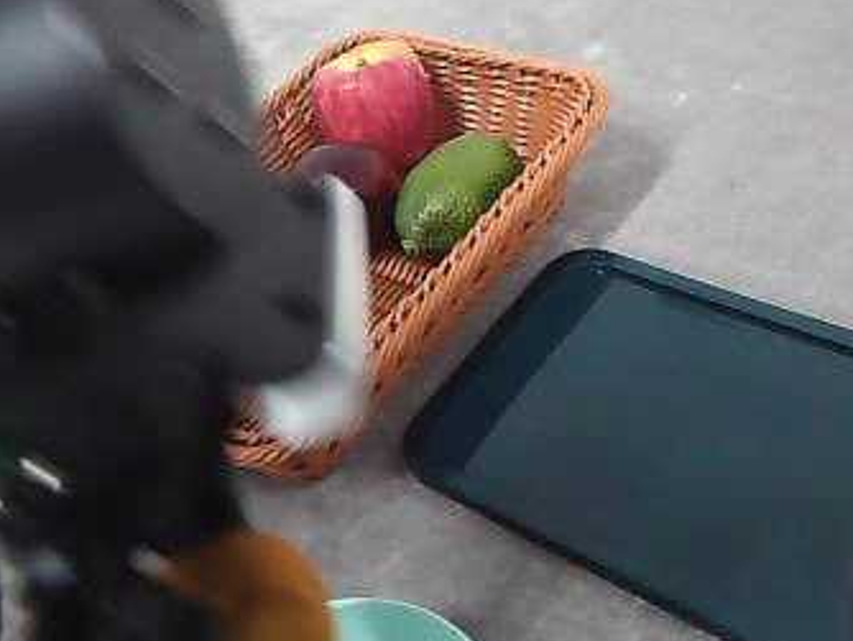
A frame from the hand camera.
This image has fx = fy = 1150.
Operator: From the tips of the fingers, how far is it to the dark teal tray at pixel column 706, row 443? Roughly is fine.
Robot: 40 cm
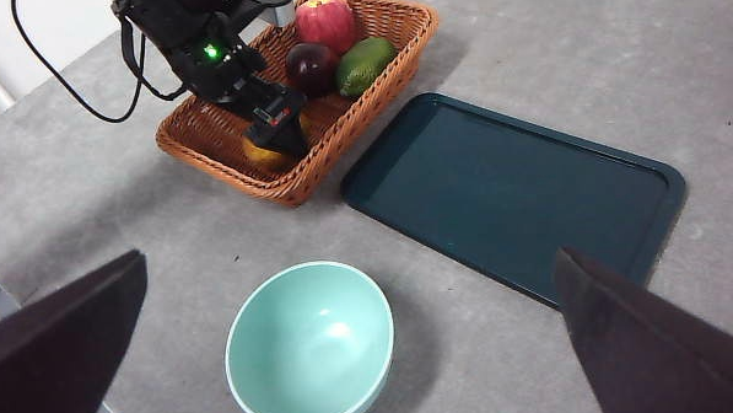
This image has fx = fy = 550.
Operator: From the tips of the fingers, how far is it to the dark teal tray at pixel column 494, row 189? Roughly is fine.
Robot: 39 cm
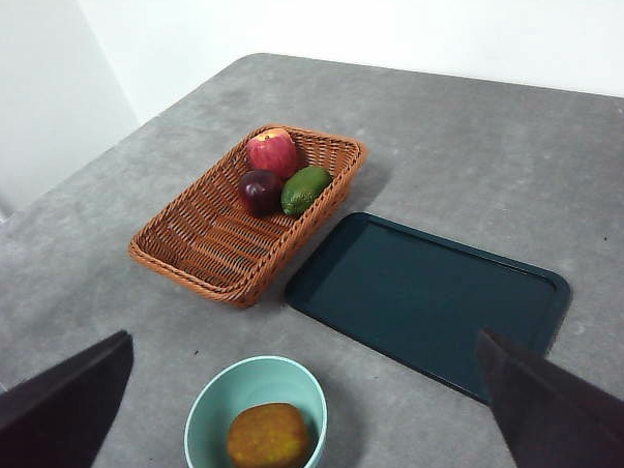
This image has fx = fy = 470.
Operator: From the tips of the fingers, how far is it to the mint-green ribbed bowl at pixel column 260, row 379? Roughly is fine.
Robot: 33 cm
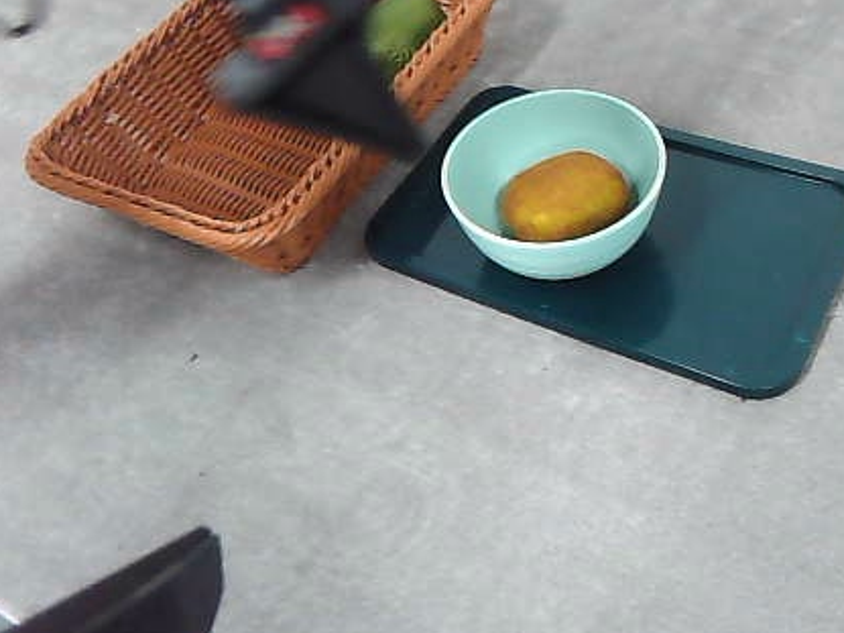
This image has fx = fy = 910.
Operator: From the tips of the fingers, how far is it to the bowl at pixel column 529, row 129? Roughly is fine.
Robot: 43 cm
